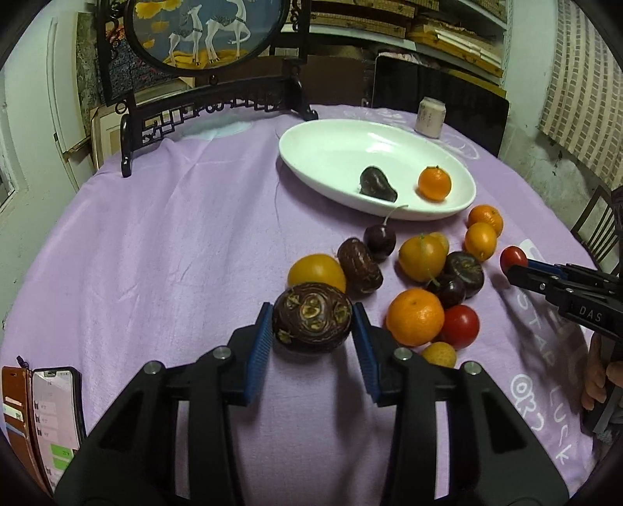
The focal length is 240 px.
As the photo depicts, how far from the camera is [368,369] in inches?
3.03

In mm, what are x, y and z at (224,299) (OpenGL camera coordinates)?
(-61, -37, -157)

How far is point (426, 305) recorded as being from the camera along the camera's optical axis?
131 millimetres

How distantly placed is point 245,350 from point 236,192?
204 millimetres

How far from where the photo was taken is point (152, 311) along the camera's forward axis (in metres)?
0.142

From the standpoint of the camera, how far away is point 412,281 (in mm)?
179

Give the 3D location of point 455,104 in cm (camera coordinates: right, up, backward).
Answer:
(78.9, 78.0, -97.1)

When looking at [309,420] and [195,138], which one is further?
[195,138]

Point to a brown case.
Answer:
(17, 402)

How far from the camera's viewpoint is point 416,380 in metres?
0.061

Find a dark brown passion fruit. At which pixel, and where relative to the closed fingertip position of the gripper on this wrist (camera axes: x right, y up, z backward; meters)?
(312, 318), offset (0.001, 0.002, 0.024)

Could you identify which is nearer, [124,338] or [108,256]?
[124,338]

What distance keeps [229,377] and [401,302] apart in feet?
0.361

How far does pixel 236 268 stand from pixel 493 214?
266 mm

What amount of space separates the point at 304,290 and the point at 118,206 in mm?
283

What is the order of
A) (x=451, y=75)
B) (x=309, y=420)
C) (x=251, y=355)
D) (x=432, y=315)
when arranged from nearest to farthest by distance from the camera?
(x=251, y=355) → (x=309, y=420) → (x=432, y=315) → (x=451, y=75)

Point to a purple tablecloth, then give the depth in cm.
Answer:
[164,249], 18.4 cm

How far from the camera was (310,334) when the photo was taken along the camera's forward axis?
0.104 meters

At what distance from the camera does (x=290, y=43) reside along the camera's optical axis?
85.1 centimetres

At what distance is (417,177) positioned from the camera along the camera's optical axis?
29.5 centimetres

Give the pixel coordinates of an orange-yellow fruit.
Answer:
[317, 270]
